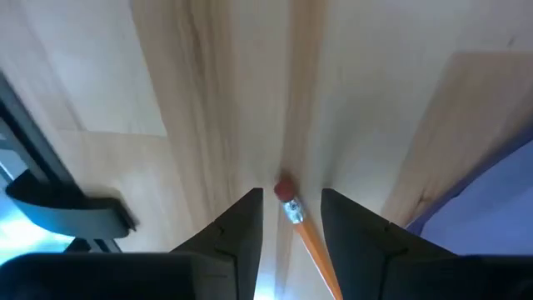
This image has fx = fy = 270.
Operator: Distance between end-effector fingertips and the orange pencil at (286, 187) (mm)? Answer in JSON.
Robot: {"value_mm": 5}
